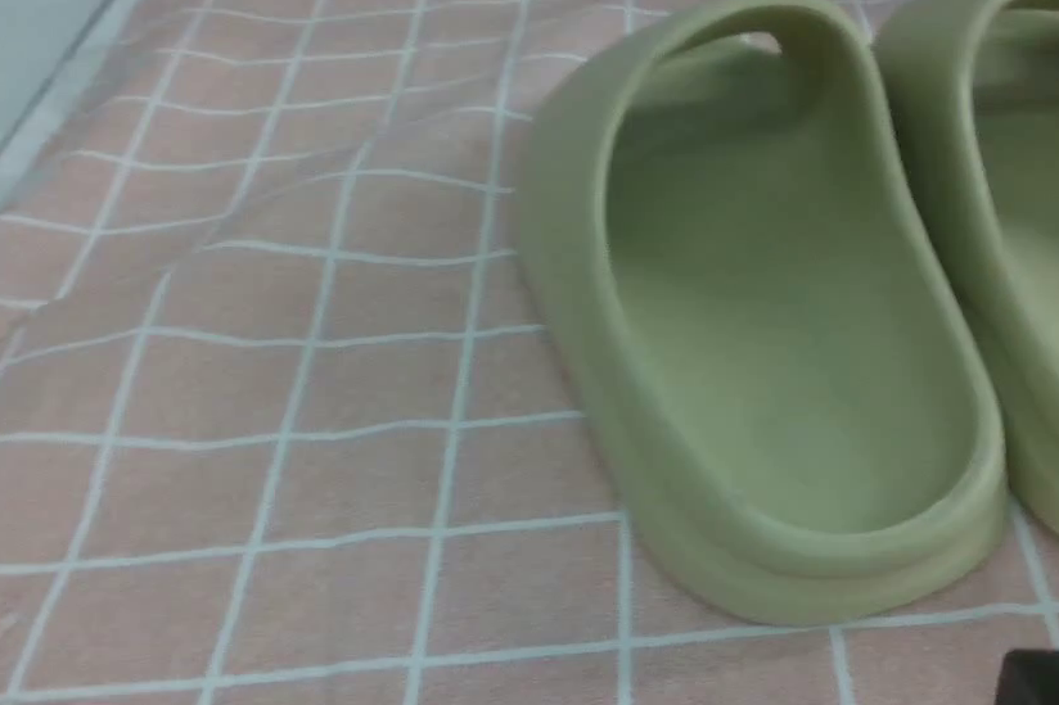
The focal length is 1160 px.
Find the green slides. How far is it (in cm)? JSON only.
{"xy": [792, 322], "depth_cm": 31.9}
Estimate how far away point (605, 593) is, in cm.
28.0
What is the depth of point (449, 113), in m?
0.44
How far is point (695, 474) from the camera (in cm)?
25.7
